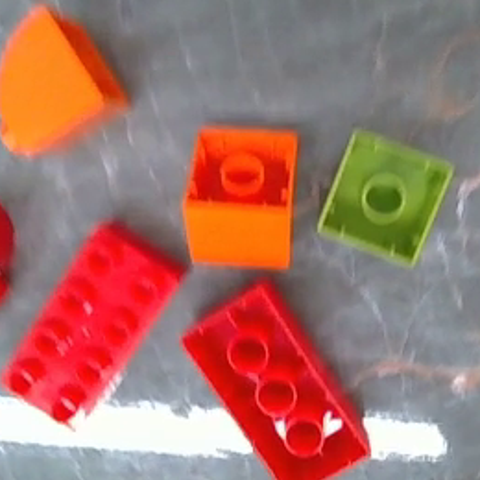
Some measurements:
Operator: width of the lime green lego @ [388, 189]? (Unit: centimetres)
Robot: roughly 3.3 centimetres
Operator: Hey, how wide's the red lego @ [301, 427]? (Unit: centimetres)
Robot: roughly 3.3 centimetres
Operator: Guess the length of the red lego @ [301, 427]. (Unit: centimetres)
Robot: roughly 6.4 centimetres
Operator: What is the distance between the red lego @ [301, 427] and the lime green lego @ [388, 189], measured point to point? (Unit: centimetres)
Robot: roughly 8.1 centimetres
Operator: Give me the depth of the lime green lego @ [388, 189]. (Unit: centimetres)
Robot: roughly 21.9 centimetres
